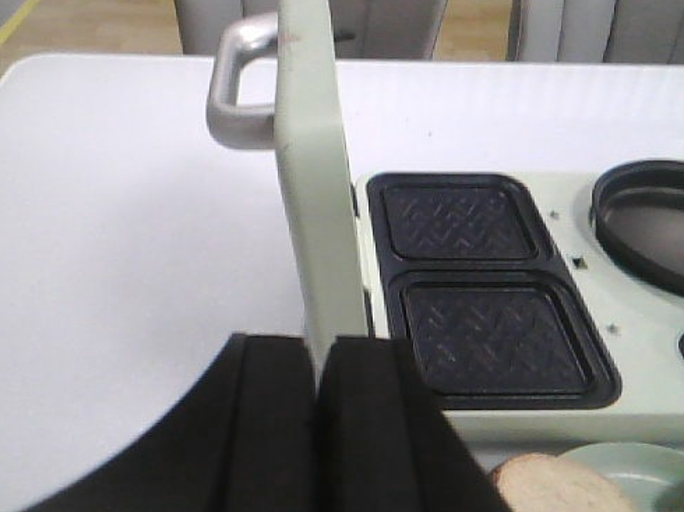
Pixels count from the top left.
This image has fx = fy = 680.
Input: What's the distance between the spot at (351, 387) and the spot at (275, 322)?
A. 37.7 inches B. 17.5 inches C. 8.1 inches
Output: B. 17.5 inches
Input: What's the distance between the spot at (3, 422) and the spot at (307, 92)?
A. 21.8 inches B. 12.3 inches C. 7.0 inches
Output: B. 12.3 inches
Input: What's the distance between the spot at (53, 435) and the spot at (21, 479)?
A. 1.3 inches B. 1.9 inches C. 0.9 inches D. 2.7 inches
Output: A. 1.3 inches
Input: Determine whether the spot at (275, 322) is positioned at a distance of less than 10 inches from the camera.
A. No B. Yes
Output: A. No
Input: I wonder if the spot at (672, 196) is further away from the camera than the spot at (3, 422).
A. Yes B. No
Output: A. Yes
Input: What distance separates the spot at (21, 479) from the camera?
A. 26.5 inches B. 10.6 inches C. 16.8 inches
Output: C. 16.8 inches
